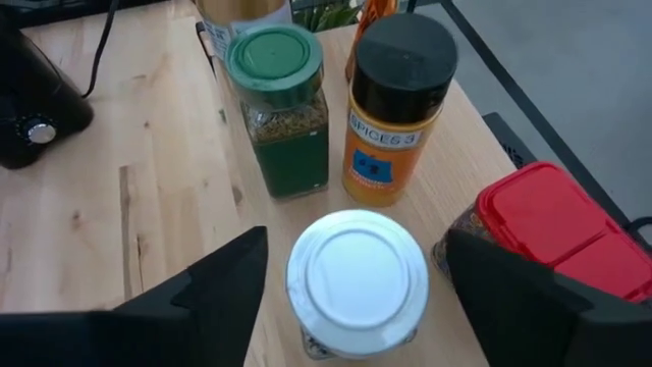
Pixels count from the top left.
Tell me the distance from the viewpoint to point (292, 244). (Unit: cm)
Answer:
In camera coordinates, point (292, 244) has a depth of 21.7 cm.
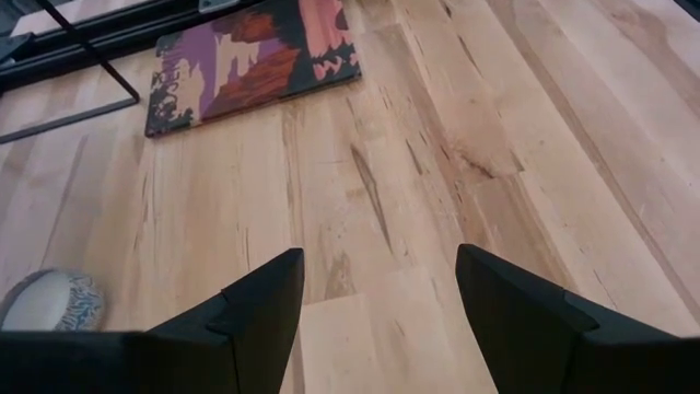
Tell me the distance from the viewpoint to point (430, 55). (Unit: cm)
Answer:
In camera coordinates, point (430, 55) has a depth of 32.9 cm.
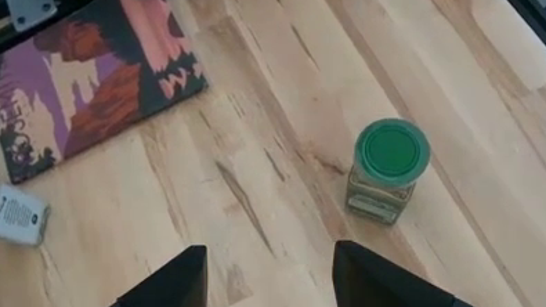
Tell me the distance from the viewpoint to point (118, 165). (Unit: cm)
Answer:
In camera coordinates, point (118, 165) has a depth of 41.8 cm.
